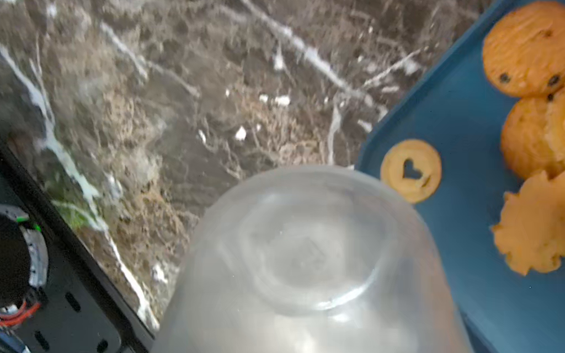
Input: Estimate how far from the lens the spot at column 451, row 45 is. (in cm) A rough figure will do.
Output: 19 centimetres
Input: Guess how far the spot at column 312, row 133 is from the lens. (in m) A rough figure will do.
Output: 0.21 metres
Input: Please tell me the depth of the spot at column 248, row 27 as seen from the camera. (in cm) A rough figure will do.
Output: 23 centimetres
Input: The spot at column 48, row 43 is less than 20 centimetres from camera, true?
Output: No
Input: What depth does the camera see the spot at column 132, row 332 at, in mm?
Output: 239 millimetres
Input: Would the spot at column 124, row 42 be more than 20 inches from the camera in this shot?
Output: No
